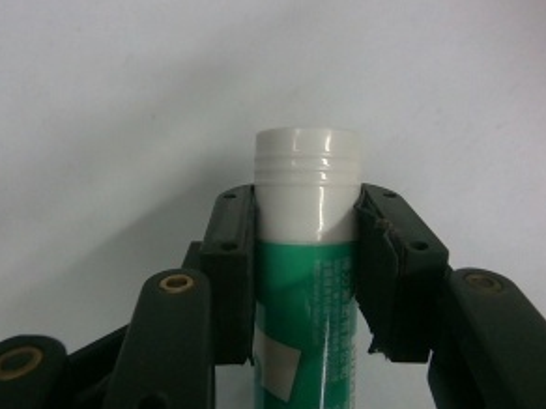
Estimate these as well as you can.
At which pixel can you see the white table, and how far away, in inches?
(60,94), 6.0 inches
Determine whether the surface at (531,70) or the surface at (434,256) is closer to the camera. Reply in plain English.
The surface at (434,256) sits closer.
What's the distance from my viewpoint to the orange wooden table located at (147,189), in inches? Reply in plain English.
There isn't an orange wooden table in this view.
